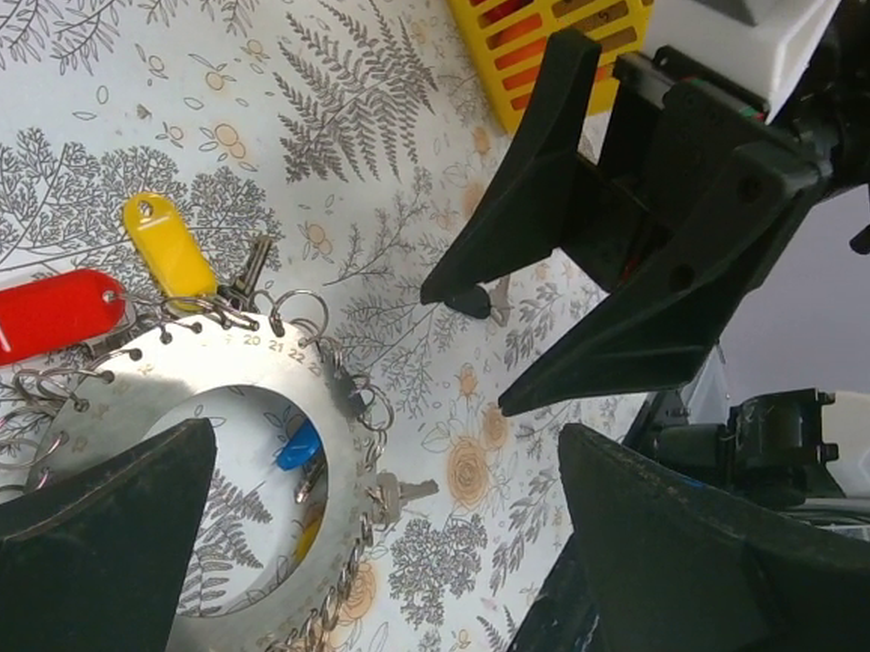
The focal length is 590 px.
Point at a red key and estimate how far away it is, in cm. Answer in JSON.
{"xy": [2, 327], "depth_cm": 17.8}
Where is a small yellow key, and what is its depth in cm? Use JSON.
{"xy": [155, 228], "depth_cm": 22.5}
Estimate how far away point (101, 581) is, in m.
0.09
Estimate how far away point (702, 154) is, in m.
0.20
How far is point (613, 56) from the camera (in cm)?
35.1
